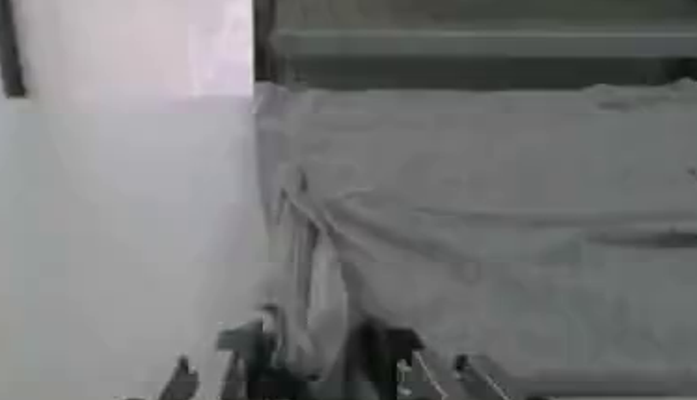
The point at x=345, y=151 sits thirty-nine centimetres from the camera.
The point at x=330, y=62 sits one hundred thirty-six centimetres from the camera.
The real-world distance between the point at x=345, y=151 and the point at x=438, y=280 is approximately fifteen centimetres.
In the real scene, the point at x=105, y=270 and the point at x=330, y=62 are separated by one hundred fifteen centimetres, point to point.
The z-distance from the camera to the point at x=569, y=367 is twenty-two centimetres.
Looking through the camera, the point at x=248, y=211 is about thirty-two centimetres away.
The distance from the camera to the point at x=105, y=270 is twenty-six centimetres.
